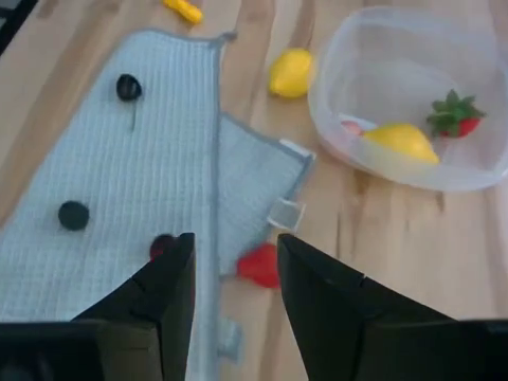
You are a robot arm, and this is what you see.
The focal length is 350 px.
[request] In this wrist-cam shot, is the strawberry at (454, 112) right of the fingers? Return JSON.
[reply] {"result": true}
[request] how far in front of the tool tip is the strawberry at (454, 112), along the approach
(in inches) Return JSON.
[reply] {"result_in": 7.7}
